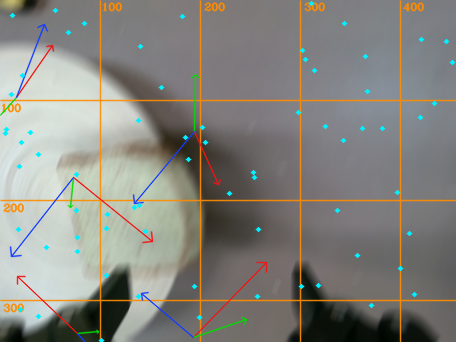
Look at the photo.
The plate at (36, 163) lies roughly 0.241 meters from the fingertips.
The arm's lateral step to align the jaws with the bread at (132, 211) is 0.068 meters left.
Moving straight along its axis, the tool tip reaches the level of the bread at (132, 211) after 0.064 meters.
